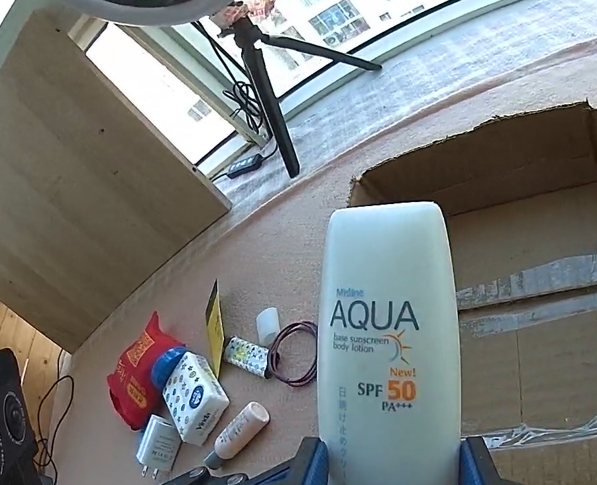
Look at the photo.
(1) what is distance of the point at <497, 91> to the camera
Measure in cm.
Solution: 33.7 cm
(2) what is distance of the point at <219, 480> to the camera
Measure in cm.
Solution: 13.5 cm
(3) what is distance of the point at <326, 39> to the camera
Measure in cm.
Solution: 54.2 cm
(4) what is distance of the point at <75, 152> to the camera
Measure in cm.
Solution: 50.4 cm
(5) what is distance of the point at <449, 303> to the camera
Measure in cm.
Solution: 10.4 cm
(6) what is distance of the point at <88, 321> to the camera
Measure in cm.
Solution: 71.8 cm
